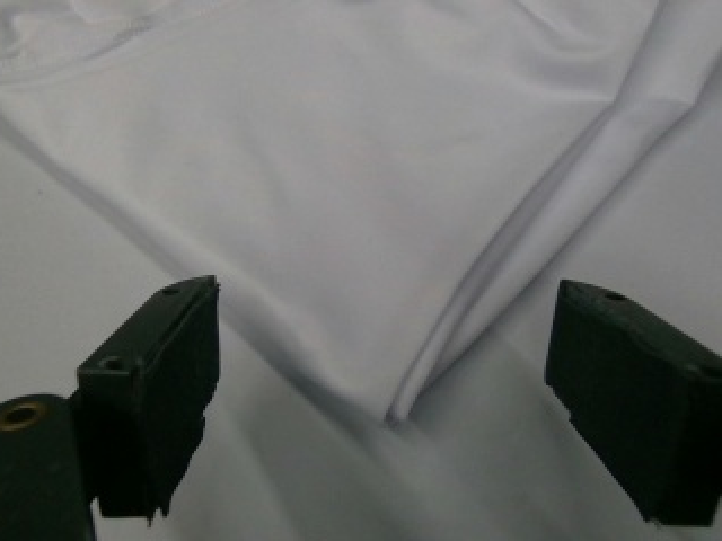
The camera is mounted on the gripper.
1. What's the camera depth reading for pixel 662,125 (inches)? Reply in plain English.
In camera coordinates, pixel 662,125 has a depth of 5.6 inches.
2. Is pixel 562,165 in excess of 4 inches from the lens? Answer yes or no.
Yes
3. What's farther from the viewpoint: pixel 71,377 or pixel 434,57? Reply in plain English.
For pixel 71,377 versus pixel 434,57, the deeper object is pixel 434,57.
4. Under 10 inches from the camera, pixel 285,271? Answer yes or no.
Yes
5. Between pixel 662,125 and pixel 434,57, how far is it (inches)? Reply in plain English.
The 3D distance between pixel 434,57 and pixel 662,125 comes to 2.7 inches.
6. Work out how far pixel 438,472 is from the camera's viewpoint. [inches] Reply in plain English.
Looking through the camera, pixel 438,472 is about 4.0 inches away.
